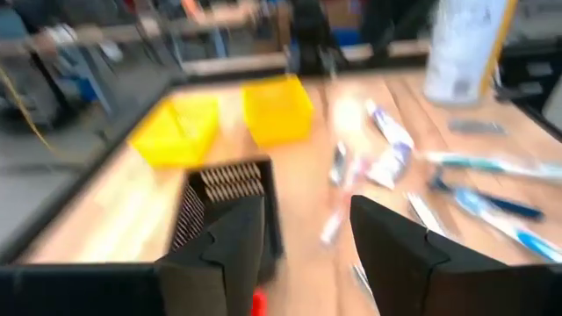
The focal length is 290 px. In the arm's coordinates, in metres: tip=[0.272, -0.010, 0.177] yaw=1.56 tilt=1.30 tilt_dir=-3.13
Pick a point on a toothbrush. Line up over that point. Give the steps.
Toothbrush: pixel (469, 200)
Going straight down, the gripper lands: below the image
Error right in the image ~ 0.193 m
Error up in the image ~ 0.164 m
Image right, in the arm's axes = (cos(yaw), sin(yaw)) = (cos(1.56), sin(1.56)) = (0.011, 1.000)
Image up, in the arm's axes = (-sin(yaw), cos(yaw)) = (-1.000, 0.011)
Move = error right * image right + error up * image up = 0.193 * (0.011, 1.000) + 0.164 * (-1.000, 0.011) = (-0.162, 0.195) m
New position = tip + move = (0.272, -0.010) + (-0.162, 0.195) = (0.110, 0.185) m
Length of the move = sqrt((-0.162)**2 + 0.195**2) = 0.254 m
Lined up before moving (within 0.02 m)? 0.254 >= 0.02, so no
